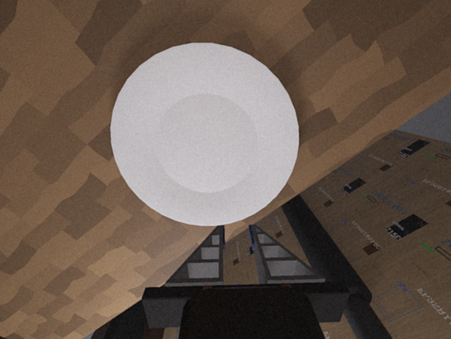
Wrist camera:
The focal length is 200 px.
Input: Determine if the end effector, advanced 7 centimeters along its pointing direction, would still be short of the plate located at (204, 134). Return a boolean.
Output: true
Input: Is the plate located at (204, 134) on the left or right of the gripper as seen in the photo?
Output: left
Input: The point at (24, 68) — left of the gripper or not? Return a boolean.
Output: true
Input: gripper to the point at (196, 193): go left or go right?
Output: left
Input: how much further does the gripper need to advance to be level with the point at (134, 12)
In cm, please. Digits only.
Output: 17.7
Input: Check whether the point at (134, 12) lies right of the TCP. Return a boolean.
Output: false
